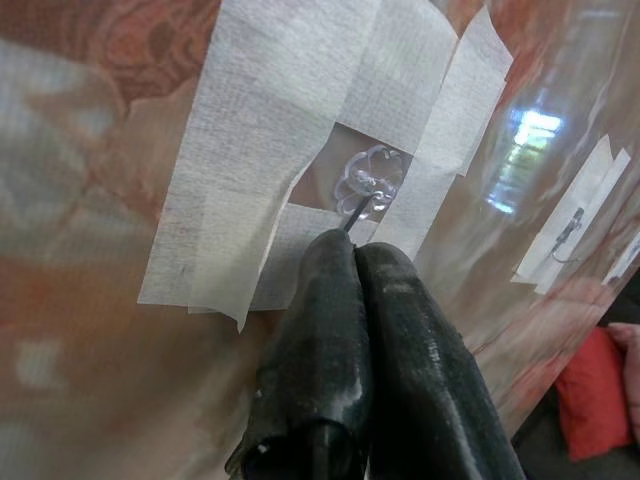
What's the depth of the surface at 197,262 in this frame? 0.096m
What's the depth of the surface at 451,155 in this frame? 0.134m
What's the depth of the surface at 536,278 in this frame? 0.271m
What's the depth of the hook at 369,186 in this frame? 0.117m
